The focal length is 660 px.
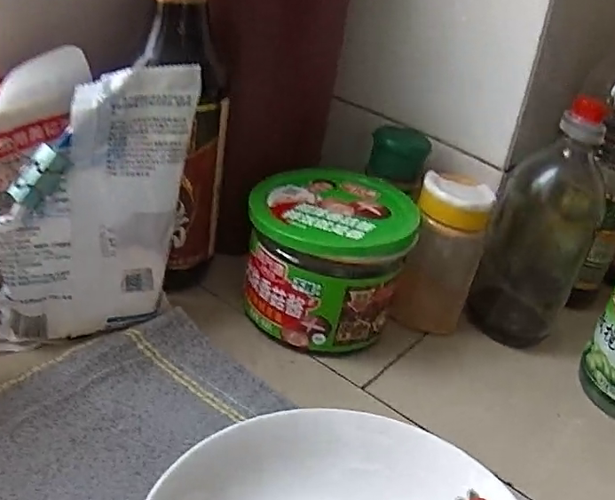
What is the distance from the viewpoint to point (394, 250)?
371 mm

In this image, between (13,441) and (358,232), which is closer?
(13,441)

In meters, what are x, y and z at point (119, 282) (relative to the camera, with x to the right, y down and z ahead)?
(-0.105, 0.017, 0.359)

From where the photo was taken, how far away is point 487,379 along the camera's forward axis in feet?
1.342

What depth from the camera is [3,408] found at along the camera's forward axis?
311 mm

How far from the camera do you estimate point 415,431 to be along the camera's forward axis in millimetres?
306

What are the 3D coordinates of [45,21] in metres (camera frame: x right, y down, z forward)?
(-0.161, -0.152, 0.383)

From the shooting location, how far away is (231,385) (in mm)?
357

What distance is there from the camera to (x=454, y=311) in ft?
1.418

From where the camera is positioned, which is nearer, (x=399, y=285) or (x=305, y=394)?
(x=305, y=394)

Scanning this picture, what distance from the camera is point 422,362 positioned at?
0.413 metres

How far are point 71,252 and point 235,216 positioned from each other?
0.137 metres

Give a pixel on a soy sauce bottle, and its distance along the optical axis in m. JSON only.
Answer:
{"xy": [206, 174], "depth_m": 0.394}

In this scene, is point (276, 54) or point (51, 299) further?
point (276, 54)

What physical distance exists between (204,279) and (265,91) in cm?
13.3

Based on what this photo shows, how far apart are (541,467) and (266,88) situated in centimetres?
28.6

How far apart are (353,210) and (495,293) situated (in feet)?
0.392

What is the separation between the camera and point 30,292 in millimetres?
338
